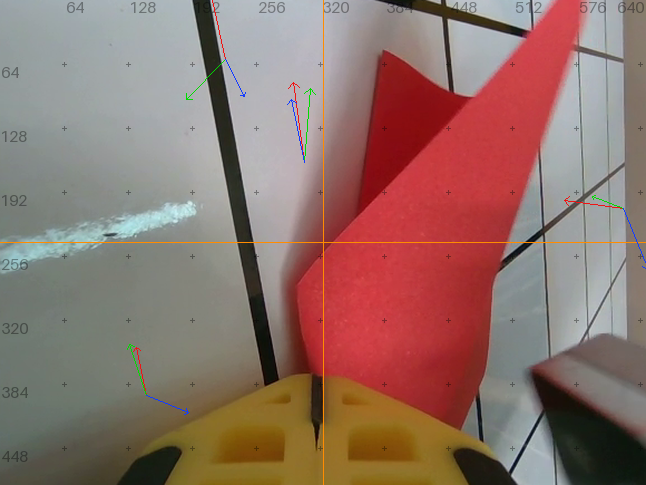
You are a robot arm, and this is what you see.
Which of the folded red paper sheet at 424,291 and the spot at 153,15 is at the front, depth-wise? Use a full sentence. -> Between the spot at 153,15 and the folded red paper sheet at 424,291, the nearer to the camera turns out to be the spot at 153,15.
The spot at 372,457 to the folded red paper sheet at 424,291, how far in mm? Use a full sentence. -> In the real scene, the spot at 372,457 and the folded red paper sheet at 424,291 are separated by 44 millimetres, point to point.
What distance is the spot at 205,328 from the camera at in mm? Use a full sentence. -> The spot at 205,328 sits 81 millimetres from the camera.
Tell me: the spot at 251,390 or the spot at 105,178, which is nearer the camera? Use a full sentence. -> Between the spot at 251,390 and the spot at 105,178, the one that comes first in depth is the spot at 105,178.
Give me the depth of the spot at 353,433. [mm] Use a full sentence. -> The estimated depth of the spot at 353,433 from the camera is 71 millimetres.
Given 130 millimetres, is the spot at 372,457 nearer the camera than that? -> yes
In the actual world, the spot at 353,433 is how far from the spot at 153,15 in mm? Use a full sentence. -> The direct distance between the spot at 353,433 and the spot at 153,15 works out to 76 millimetres.
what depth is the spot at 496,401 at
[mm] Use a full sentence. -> Along the camera's viewing axis, the spot at 496,401 is 194 millimetres out.
